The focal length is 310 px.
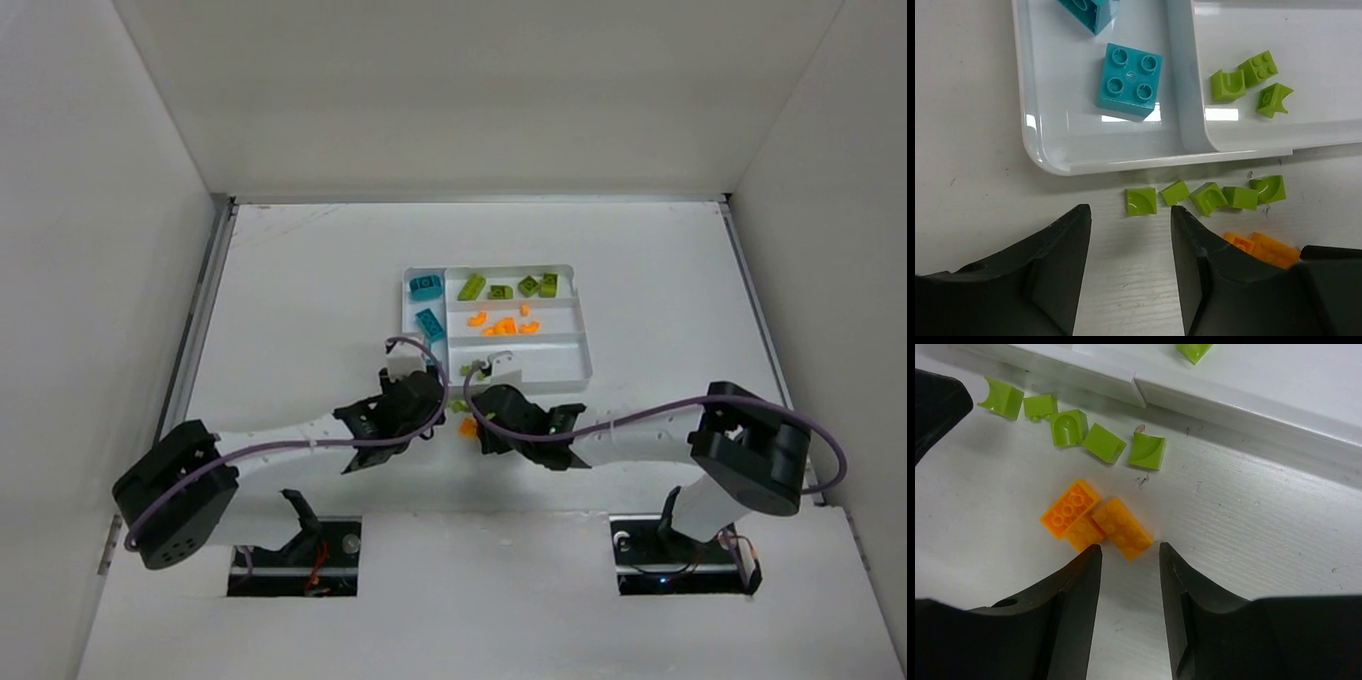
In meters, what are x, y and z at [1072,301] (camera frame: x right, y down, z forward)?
(-0.025, 0.051, 0.115)

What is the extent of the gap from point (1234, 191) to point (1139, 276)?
0.078 metres

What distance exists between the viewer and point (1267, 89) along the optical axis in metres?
0.193

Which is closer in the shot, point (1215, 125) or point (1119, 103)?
point (1119, 103)

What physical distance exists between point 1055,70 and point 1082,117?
0.031 m

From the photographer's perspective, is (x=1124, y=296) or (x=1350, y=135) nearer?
(x=1124, y=296)

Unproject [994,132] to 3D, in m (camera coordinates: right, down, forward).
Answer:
(-0.081, -0.020, 0.175)

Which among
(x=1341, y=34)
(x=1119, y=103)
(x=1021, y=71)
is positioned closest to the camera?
(x=1021, y=71)

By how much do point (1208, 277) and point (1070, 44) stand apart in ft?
0.524

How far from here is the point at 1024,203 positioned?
0.177 metres

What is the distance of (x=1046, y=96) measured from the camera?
0.179 m

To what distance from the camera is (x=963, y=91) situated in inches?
6.84

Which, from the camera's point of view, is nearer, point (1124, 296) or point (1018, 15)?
point (1018, 15)

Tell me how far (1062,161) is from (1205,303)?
0.418ft

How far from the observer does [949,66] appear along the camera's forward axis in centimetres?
17.3

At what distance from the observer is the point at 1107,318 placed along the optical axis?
18.2 centimetres

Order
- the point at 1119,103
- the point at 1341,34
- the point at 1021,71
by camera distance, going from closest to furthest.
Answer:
the point at 1021,71 < the point at 1119,103 < the point at 1341,34

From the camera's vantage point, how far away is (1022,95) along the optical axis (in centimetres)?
13.8

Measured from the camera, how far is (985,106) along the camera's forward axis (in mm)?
175

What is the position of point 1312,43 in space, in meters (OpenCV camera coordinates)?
(0.121, -0.087, 0.211)

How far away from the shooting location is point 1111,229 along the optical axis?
18.5 centimetres

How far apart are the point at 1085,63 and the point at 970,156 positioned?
3.31 inches

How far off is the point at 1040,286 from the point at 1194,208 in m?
0.130
